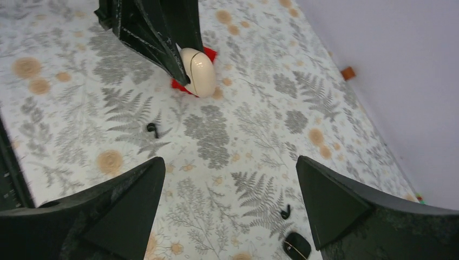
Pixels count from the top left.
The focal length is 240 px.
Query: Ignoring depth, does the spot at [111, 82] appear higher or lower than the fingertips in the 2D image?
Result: higher
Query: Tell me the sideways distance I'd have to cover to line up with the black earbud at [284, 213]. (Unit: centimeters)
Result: 10.3 cm right
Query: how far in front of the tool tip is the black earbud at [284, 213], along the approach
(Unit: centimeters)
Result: 8.9 cm
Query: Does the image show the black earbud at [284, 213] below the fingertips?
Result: yes
